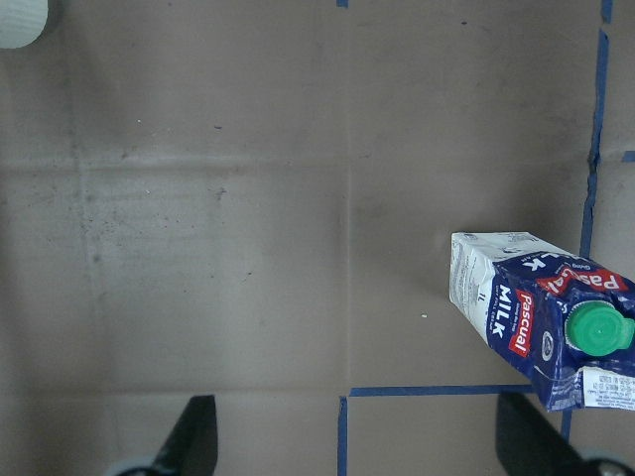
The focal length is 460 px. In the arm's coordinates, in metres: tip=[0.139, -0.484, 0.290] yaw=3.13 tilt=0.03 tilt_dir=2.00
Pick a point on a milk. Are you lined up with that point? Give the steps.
Milk: pixel (536, 312)
Where the gripper would land: (330, 260)
Offset right in the image ≈ 0.126 m
Offset up in the image ≈ -0.009 m
Image right, in the arm's axes = (cos(yaw), sin(yaw)) = (cos(3.13), sin(3.13)) = (-1.000, 0.012)
Image up, in the arm's axes = (-sin(yaw), cos(yaw)) = (-0.012, -1.000)
Move = offset right · image right + offset up · image up = 0.126 · (-1.000, 0.012) + (-0.009) · (-0.012, -1.000) = (-0.126, 0.011) m
Target = tip + move = (0.139, -0.484) + (-0.126, 0.011) = (0.013, -0.473) m
Length of the move = √((-0.126)² + 0.011²) = 0.126 m
Lined up (within 0.02 m)? 0.126 ≥ 0.02, so no
